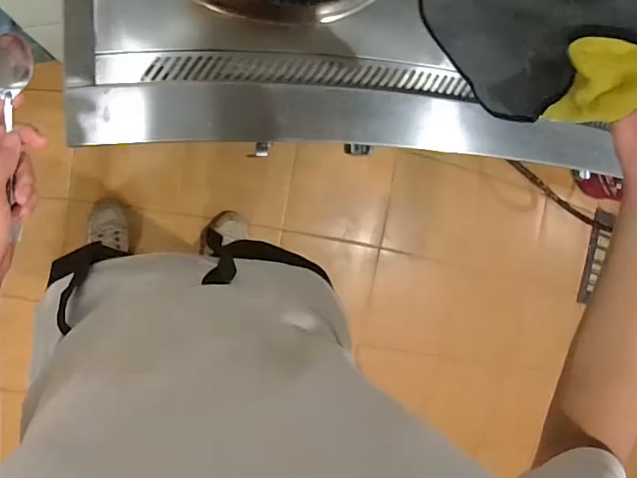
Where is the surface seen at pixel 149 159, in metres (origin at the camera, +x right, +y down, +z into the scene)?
(-0.430, -0.214, 1.321)

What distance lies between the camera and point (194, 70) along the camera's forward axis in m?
0.664

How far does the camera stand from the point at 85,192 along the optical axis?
4.390 ft

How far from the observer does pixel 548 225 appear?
5.766 feet

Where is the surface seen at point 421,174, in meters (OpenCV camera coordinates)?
(0.320, -0.198, 1.590)

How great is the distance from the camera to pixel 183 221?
141.3cm

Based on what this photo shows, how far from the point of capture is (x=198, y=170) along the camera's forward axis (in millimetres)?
1383

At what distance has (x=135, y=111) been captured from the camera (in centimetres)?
61.9

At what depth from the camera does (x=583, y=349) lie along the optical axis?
0.396 meters

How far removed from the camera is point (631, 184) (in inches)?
14.48

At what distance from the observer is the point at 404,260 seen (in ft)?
5.397

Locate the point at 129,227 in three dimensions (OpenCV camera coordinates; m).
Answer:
(-0.505, -0.037, 1.357)
